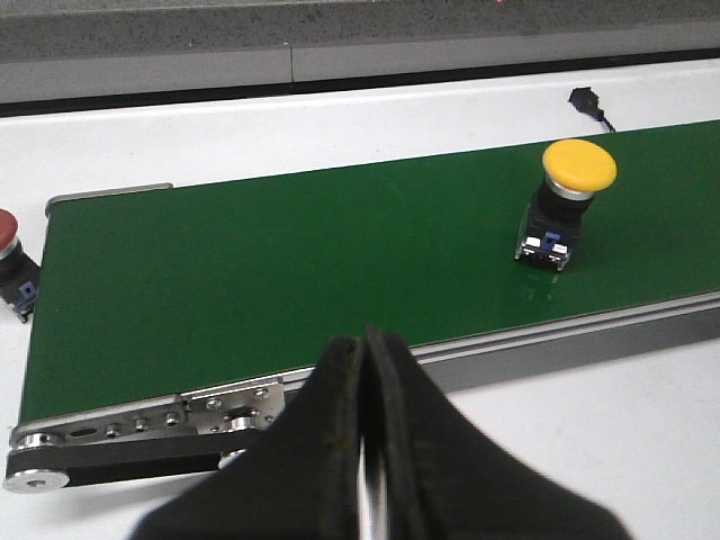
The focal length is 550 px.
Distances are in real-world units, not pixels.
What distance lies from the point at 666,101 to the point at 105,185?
0.551 m

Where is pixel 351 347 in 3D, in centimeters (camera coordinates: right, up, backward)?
(-0.2, -2.0, -11.0)

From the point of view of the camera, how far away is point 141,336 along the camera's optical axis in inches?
11.82

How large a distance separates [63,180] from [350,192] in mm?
257

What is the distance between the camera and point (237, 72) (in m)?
0.526

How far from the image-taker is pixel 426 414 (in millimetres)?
82

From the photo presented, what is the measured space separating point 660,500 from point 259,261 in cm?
27.5

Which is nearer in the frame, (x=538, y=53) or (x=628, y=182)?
(x=628, y=182)

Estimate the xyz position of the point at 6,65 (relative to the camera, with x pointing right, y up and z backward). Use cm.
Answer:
(-30.3, 15.3, -47.4)

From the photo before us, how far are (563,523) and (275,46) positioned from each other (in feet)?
1.669

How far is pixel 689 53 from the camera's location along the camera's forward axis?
0.631m

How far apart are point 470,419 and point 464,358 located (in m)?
0.050

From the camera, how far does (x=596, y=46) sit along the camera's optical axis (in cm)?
59.3

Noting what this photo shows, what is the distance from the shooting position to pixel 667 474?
0.334m

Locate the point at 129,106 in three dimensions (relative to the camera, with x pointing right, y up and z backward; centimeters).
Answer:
(-22.0, 13.2, -52.8)

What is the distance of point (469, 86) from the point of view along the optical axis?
0.578 m

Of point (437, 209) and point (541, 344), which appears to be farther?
point (437, 209)

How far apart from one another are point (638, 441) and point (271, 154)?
0.358 m

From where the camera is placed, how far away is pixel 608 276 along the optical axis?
0.339 metres

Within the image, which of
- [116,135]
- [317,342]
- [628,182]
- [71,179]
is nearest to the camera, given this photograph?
[317,342]

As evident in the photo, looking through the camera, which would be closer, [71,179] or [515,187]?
[515,187]

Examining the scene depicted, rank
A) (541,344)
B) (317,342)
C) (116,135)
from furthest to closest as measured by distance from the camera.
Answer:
(116,135)
(541,344)
(317,342)

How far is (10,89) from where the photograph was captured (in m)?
0.496
